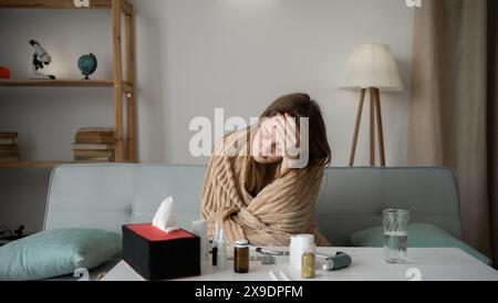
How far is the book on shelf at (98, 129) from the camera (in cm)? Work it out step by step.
Edge pixels: (78, 129), (113, 129)
Real size ~ 19.0 cm
Size in pixels = 113 - 78 = 35 px
Focal length ~ 480 px
Depth = focal length * real size / size in pixels = 480 * 19.0 / 35 = 260.6 cm
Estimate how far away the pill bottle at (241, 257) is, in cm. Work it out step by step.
Edge pixels: (241, 241), (241, 273)
Real size ~ 6.4 cm
Size in pixels = 273 - 241 = 32 px
Depth = focal length * real size / size in pixels = 480 * 6.4 / 32 = 96.0 cm
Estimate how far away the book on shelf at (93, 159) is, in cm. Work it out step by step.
Edge pixels: (74, 159), (113, 159)
Real size ~ 20.7 cm
Size in pixels = 113 - 74 = 39 px
Depth = focal length * real size / size in pixels = 480 * 20.7 / 39 = 254.8 cm
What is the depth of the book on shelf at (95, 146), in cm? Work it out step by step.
Edge pixels: (72, 146), (113, 147)
Real size ~ 21.9 cm
Size in pixels = sqrt((113 - 72)**2 + (147 - 146)**2) = 41 px
Depth = focal length * real size / size in pixels = 480 * 21.9 / 41 = 256.4 cm
